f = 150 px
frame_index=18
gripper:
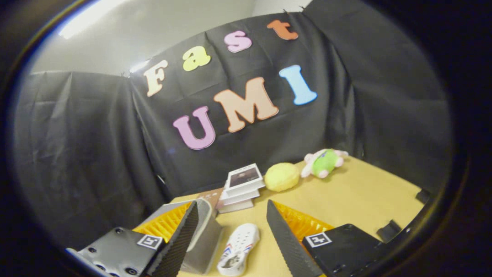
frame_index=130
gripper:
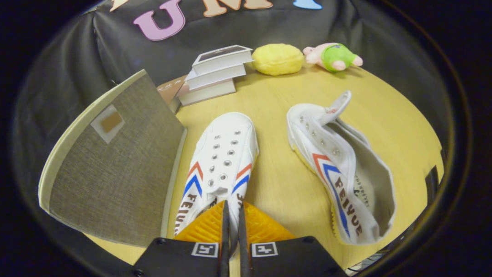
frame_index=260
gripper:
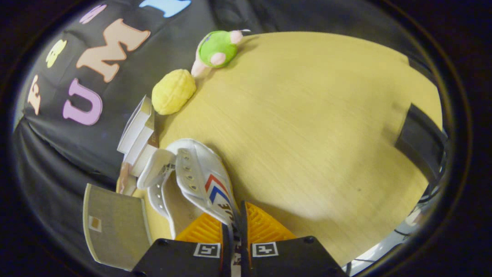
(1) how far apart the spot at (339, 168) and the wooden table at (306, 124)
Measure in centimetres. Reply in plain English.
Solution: Roughly 7.2cm.
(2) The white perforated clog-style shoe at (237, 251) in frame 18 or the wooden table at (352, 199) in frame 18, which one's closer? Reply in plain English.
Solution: The white perforated clog-style shoe is in front.
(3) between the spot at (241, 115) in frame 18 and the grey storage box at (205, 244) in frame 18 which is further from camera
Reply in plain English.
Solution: Farther: the spot at (241, 115) in frame 18
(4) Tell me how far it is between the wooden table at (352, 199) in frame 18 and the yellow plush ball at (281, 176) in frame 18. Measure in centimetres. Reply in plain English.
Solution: 33.1cm or so.
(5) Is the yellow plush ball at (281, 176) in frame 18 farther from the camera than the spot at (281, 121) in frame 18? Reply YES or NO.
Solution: NO.
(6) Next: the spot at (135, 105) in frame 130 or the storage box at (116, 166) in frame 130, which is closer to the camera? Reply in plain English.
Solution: The storage box at (116, 166) in frame 130 is nearer the lens.
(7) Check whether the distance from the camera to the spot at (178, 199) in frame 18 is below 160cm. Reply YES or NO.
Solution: YES.
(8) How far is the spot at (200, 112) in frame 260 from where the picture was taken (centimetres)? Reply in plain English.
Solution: 35.4cm from the camera.
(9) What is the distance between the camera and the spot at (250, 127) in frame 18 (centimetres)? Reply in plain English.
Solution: That's 109.1cm.
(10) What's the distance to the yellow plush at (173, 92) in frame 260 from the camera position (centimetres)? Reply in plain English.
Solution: It's 38.7cm away.
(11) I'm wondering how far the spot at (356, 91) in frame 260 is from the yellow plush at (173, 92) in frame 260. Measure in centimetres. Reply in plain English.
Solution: Approximately 43.7cm.
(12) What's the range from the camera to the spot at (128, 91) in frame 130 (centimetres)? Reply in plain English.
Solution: The spot at (128, 91) in frame 130 sits about 15.0cm away.
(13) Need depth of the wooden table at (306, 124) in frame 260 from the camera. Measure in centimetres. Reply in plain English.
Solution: Around 16.8cm.
